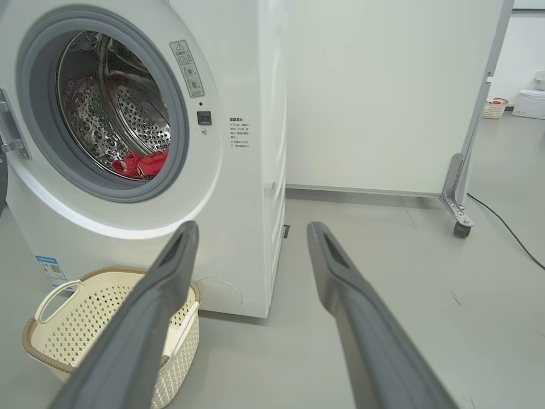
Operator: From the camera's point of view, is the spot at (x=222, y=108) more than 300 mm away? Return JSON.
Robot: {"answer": true}
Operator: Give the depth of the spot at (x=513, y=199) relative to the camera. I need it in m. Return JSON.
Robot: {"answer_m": 1.266}
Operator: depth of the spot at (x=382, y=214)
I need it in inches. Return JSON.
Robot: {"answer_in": 45.3}
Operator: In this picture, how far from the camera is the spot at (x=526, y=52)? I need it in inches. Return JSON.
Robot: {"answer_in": 114.7}
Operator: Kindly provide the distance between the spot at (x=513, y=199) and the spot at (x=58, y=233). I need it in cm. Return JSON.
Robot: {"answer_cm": 166.2}
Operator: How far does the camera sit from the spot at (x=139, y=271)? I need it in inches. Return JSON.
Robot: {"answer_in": 23.0}
